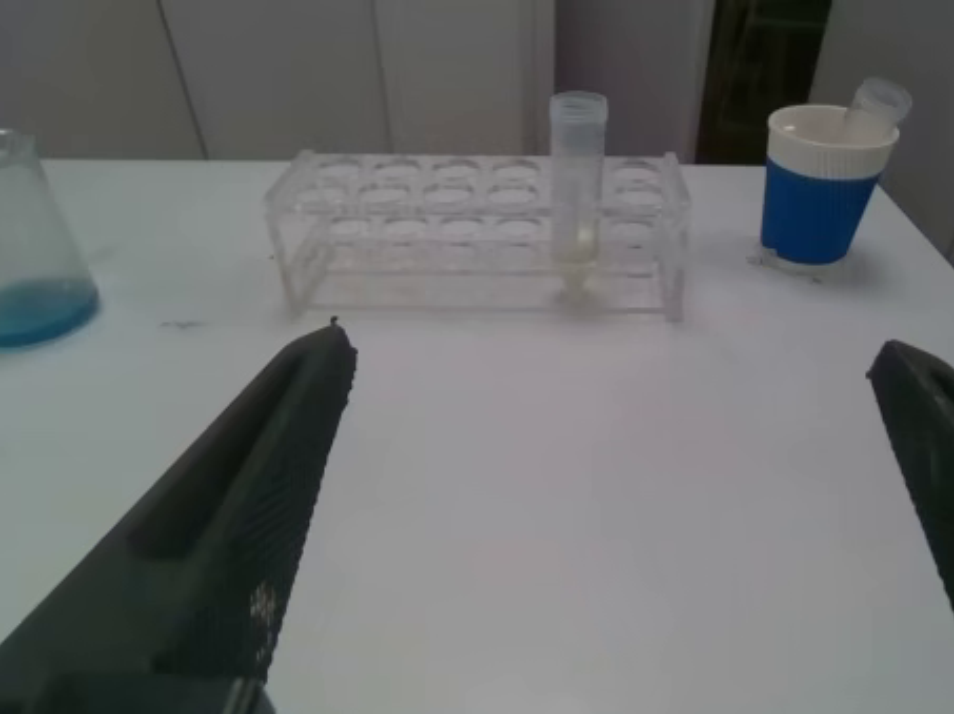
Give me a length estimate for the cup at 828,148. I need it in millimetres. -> 105
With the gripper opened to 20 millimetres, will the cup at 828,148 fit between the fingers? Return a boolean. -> false
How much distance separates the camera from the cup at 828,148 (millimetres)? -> 396
